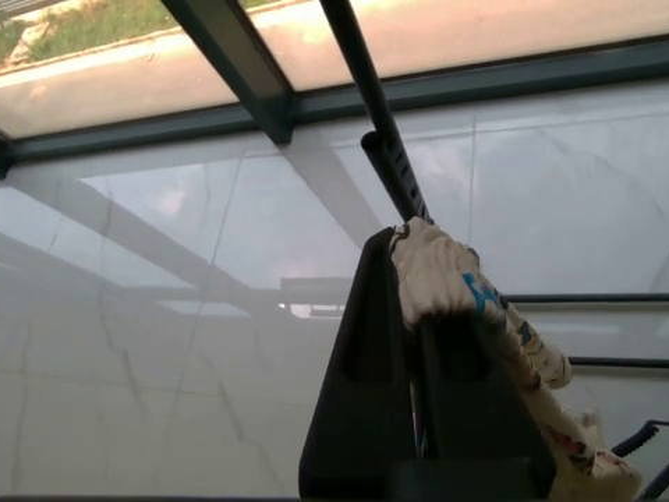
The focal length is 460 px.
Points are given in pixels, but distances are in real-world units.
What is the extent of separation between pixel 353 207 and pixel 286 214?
0.557 feet

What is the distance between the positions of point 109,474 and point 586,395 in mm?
1009

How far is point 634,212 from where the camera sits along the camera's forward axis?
2.831ft

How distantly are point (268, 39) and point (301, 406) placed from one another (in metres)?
0.83

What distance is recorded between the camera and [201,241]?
1.18 metres

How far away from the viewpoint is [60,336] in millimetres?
1224

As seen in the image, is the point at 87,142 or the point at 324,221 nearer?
the point at 324,221

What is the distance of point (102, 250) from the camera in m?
1.29

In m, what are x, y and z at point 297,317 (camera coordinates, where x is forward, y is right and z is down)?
(1.026, -0.080, 0.148)

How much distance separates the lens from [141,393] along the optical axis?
1.08 metres

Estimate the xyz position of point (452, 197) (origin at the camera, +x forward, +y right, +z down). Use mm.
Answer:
(1003, 263, -119)

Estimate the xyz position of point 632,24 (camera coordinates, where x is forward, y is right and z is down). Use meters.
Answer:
(0.910, 0.618, -0.471)

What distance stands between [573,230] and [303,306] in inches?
23.28

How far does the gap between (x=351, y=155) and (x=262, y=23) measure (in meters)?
0.36

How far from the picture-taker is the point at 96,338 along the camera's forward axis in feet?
3.88

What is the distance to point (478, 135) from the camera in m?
1.03

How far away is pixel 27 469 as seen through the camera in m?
1.10

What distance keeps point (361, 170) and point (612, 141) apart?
54.7 centimetres

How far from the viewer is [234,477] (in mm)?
946

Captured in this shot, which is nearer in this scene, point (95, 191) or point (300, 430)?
point (300, 430)

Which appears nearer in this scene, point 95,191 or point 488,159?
point 488,159
